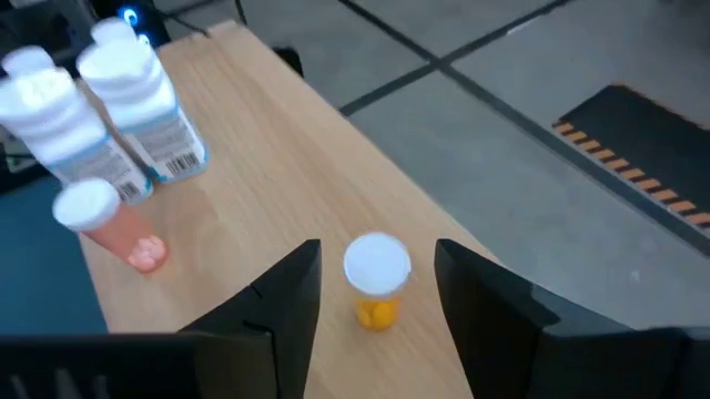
The end effector points straight at the cap at (112, 29) after shifting 18 cm left and 8 cm up.
The forward distance from the fingertips along the gripper's axis to the pink bottle is 6 cm.
The cap at (112, 29) appears at a camera distance of 26 cm.
I need to move sideways to line up with the pink bottle, and the move is 13 cm left.
